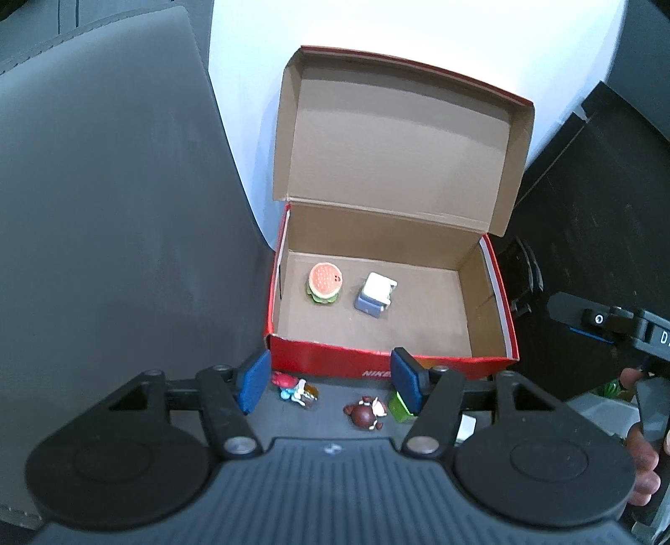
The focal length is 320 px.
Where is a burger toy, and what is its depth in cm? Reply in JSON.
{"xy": [325, 284], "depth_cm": 46.1}
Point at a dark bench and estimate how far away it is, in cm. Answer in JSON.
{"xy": [126, 252], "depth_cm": 18.7}
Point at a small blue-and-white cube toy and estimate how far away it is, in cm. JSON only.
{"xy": [376, 296], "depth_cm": 44.6}
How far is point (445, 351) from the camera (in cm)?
46.5
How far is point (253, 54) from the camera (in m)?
0.350
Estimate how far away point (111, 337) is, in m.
0.170
